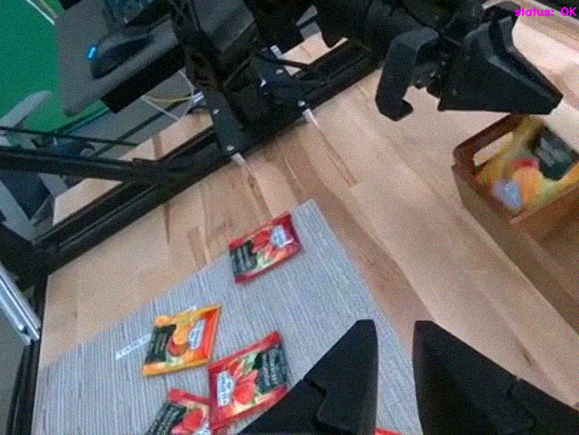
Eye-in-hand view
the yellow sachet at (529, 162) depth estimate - 351 mm
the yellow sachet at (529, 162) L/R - right
